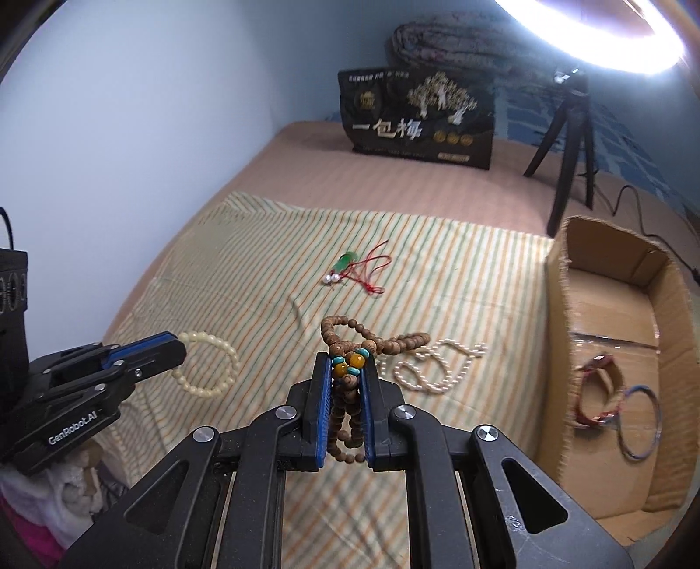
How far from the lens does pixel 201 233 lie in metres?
0.364

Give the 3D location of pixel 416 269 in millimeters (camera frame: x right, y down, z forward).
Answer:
(69, -20, 249)

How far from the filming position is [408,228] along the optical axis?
281 millimetres

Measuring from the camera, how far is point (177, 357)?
5.51 inches

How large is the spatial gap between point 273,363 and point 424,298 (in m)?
0.144

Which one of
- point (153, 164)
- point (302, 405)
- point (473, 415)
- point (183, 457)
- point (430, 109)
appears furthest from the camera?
point (153, 164)

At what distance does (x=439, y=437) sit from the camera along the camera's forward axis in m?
0.064

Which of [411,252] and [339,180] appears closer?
[411,252]

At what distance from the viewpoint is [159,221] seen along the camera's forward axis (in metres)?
0.372

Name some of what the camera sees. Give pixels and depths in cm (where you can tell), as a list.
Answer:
- pearl necklace (437, 363)
- cardboard box (555, 315): 16.2 cm
- striped bed sheet (244, 263): 30.5 cm
- cream bead bracelet (214, 368)

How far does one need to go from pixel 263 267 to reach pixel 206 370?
0.129m

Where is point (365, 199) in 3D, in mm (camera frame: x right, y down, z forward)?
(27, -117, 330)

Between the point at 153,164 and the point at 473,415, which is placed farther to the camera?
the point at 153,164

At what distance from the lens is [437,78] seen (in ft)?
0.834

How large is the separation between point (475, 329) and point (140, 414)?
356 millimetres

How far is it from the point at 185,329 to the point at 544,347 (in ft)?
1.189

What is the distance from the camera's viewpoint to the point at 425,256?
25.5cm

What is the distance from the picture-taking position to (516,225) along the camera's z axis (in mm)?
255
